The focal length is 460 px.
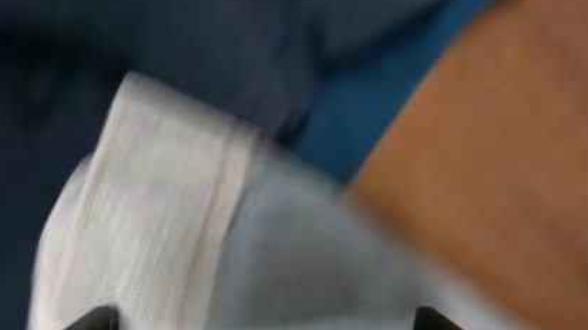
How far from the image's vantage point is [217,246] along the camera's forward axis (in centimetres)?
14.1

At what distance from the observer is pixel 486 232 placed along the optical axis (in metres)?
0.17

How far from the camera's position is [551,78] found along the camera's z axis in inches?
6.76

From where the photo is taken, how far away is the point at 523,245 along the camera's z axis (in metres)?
0.18

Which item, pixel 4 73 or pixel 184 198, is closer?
pixel 4 73

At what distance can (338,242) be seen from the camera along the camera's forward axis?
157mm

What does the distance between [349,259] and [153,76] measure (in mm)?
92

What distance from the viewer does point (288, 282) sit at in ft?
0.51

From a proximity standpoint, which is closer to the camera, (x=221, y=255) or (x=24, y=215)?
(x=24, y=215)

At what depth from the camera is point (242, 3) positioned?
104mm

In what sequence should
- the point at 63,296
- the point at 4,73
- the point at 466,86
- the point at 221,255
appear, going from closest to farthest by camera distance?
the point at 4,73
the point at 63,296
the point at 221,255
the point at 466,86

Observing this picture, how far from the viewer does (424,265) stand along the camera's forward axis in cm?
16.9

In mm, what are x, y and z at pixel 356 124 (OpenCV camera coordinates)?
(20, -13, 154)

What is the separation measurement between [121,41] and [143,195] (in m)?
0.04

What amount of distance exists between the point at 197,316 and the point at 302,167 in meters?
0.06

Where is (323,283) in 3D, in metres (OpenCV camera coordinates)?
(0.010, 0.040, 0.158)

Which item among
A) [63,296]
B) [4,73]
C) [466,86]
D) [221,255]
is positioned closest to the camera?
[4,73]

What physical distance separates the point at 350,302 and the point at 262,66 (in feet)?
0.30

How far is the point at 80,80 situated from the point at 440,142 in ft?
0.39

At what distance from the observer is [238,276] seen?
0.15 m

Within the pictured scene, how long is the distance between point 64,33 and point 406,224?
12.3 centimetres

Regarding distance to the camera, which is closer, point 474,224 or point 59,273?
point 59,273

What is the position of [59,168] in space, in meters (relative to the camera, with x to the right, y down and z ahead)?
(-0.058, 0.001, 0.110)
